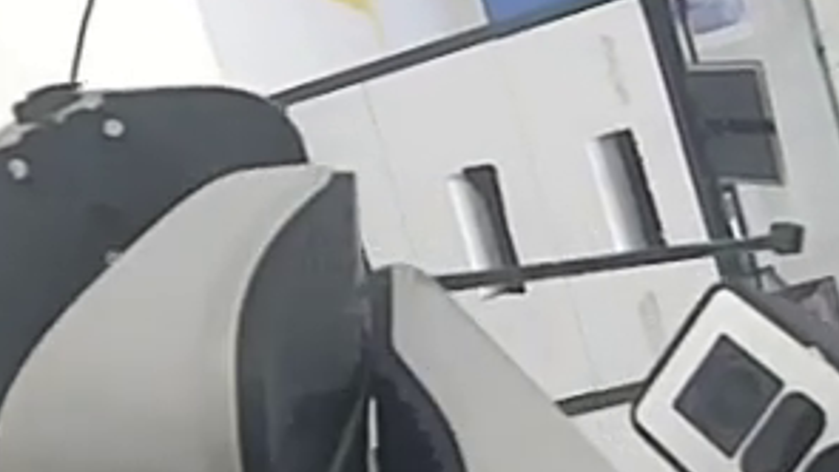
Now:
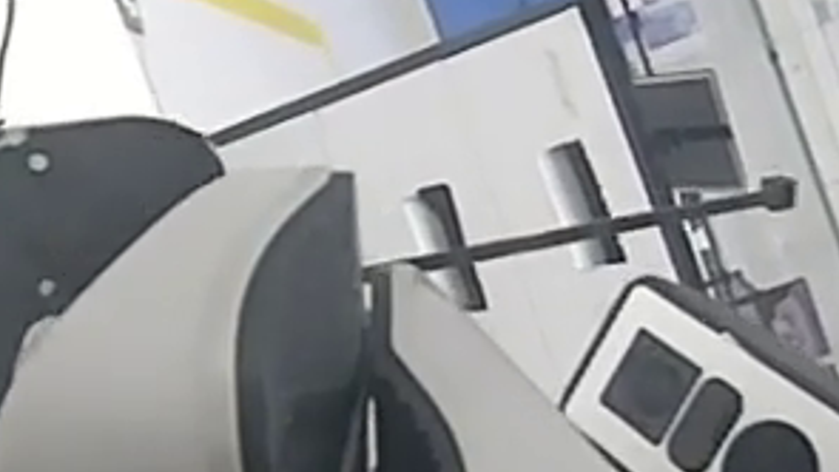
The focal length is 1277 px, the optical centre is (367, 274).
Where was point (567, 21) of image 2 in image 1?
[626, 7]
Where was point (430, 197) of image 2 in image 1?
[475, 178]
